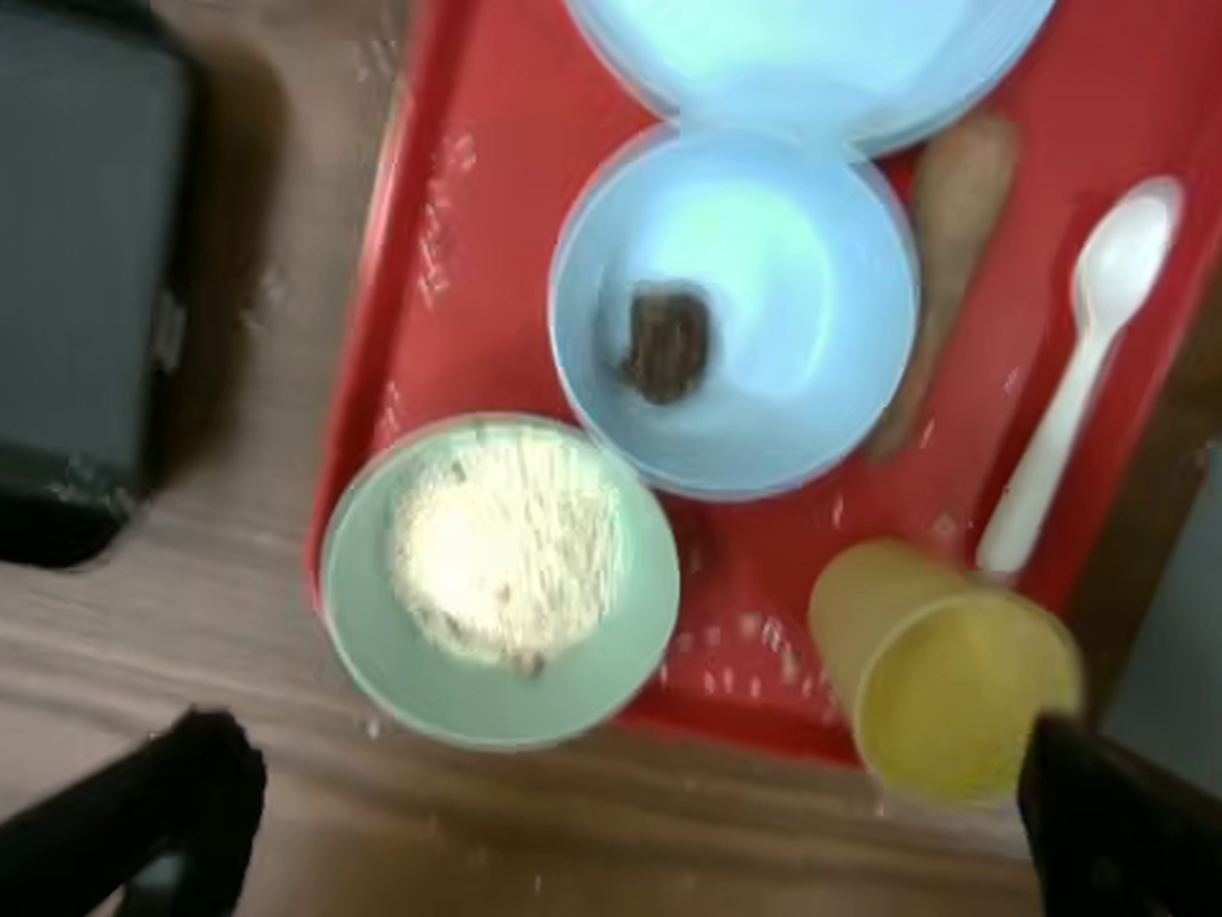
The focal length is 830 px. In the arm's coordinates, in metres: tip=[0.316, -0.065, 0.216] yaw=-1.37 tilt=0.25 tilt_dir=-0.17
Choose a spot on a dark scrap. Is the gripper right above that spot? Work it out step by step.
Dark scrap: pixel (670, 342)
Spot straight below the gripper: (589, 442)
Offset right in the picture ~ 0.030 m
Offset up in the picture ~ 0.030 m
Picture right, in the arm's axes = (cos(yaw), sin(yaw)) = (cos(-1.37), sin(-1.37)) = (0.199, -0.980)
Picture up, in the arm's axes = (-sin(yaw), cos(yaw)) = (0.980, 0.199)
Move = offset right * picture right + offset up * picture up = 0.030 * (0.199, -0.980) + 0.030 * (0.980, 0.199) = (0.035, -0.023) m
Target = tip + move = (0.316, -0.065) + (0.035, -0.023) = (0.351, -0.088) m
Distance to move = sqrt(0.035**2 + (-0.023)**2) = 0.042 m
Lined up (within 0.02 m)? 0.042 >= 0.02, so no
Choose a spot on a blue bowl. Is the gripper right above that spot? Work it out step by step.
Blue bowl: pixel (805, 255)
Spot straight below the gripper: (589, 442)
Offset right in the picture ~ 0.077 m
Offset up in the picture ~ 0.060 m
Picture right, in the arm's axes = (cos(yaw), sin(yaw)) = (cos(-1.37), sin(-1.37)) = (0.199, -0.980)
Picture up, in the arm's axes = (-sin(yaw), cos(yaw)) = (0.980, 0.199)
Move = offset right * picture right + offset up * picture up = 0.077 * (0.199, -0.980) + 0.060 * (0.980, 0.199) = (0.074, -0.064) m
Target = tip + move = (0.316, -0.065) + (0.074, -0.064) = (0.390, -0.129) m
Distance to move = sqrt(0.074**2 + (-0.064)**2) = 0.098 m
Lined up (within 0.02 m)? 0.098 >= 0.02, so no
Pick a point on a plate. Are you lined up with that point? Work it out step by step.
Plate: pixel (805, 52)
Spot straight below the gripper: (589, 442)
Offset right in the picture ~ 0.078 m
Offset up in the picture ~ 0.130 m
Picture right, in the arm's axes = (cos(yaw), sin(yaw)) = (cos(-1.37), sin(-1.37)) = (0.199, -0.980)
Picture up, in the arm's axes = (-sin(yaw), cos(yaw)) = (0.980, 0.199)
Move = offset right * picture right + offset up * picture up = 0.078 * (0.199, -0.980) + 0.130 * (0.980, 0.199) = (0.143, -0.051) m
Target = tip + move = (0.316, -0.065) + (0.143, -0.051) = (0.459, -0.116) m
Distance to move = sqrt(0.143**2 + (-0.051)**2) = 0.152 m
Lined up (within 0.02 m)? 0.152 >= 0.02, so no
